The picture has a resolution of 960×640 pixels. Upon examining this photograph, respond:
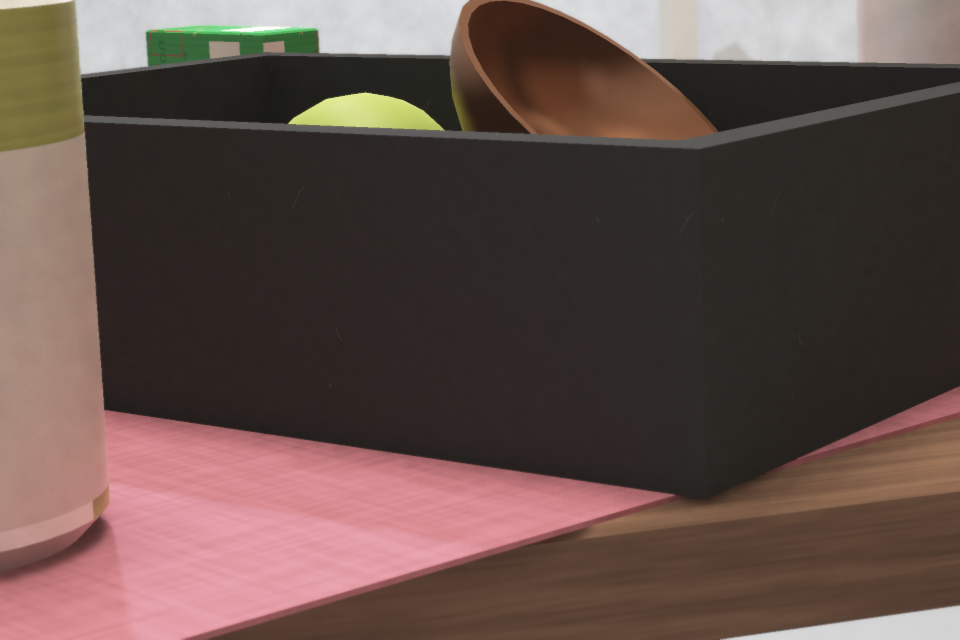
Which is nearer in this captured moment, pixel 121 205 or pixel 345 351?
pixel 345 351

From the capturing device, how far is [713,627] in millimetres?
491

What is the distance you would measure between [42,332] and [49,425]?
0.062ft

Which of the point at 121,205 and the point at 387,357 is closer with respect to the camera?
the point at 387,357

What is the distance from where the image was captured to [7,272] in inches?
17.52

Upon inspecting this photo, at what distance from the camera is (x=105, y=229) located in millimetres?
588

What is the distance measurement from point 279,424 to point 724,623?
130mm

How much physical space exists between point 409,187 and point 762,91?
0.618 ft

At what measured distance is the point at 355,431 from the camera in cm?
54.9

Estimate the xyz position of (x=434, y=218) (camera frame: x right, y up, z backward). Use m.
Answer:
(-0.010, 0.023, -0.523)

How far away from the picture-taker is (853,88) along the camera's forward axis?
0.664 metres

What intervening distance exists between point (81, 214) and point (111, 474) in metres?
0.088

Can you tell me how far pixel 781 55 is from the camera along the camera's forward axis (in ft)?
13.313

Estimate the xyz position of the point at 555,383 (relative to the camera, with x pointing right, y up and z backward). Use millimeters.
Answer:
(17, -14, -511)

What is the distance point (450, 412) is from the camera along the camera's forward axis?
1.740 feet

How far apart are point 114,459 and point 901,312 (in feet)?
0.631

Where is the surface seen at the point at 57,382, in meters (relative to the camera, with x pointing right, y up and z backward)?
(-0.084, -0.012, -0.458)

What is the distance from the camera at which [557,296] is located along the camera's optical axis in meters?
0.507

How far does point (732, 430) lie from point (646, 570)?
0.038 m

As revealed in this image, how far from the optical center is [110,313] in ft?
1.944
